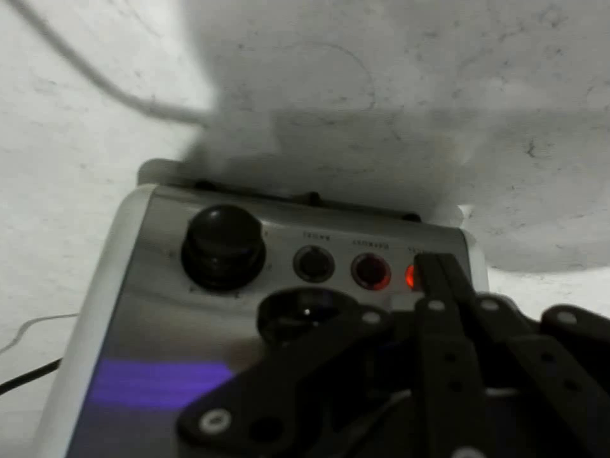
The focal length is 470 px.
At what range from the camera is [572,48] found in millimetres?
148

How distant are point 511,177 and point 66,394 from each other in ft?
0.619

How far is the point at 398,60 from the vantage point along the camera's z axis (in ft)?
0.524

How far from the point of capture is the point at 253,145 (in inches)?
7.98

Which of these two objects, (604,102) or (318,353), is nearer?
(318,353)

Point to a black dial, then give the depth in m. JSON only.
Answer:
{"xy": [223, 247], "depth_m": 0.158}

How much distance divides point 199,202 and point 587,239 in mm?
201

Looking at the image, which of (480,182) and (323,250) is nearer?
(323,250)

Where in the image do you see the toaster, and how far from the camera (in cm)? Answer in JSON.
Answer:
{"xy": [185, 324], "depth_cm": 16.0}

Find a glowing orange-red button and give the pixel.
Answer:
[409,276]

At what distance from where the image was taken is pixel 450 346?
97 mm

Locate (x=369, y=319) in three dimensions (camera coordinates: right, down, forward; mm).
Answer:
(16, 23, 116)

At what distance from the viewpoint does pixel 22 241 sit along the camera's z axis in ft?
0.939

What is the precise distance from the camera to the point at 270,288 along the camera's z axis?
0.562 ft

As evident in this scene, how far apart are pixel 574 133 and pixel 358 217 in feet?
0.308

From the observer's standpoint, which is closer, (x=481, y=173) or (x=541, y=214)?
(x=481, y=173)

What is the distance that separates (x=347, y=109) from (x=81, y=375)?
0.128 metres

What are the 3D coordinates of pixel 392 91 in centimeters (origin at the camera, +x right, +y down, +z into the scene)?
(3.3, -5.1, 17.2)

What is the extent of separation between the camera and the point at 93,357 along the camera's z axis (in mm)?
150

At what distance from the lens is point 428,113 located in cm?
17.8

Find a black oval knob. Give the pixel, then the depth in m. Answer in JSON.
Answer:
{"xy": [298, 311], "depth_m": 0.161}
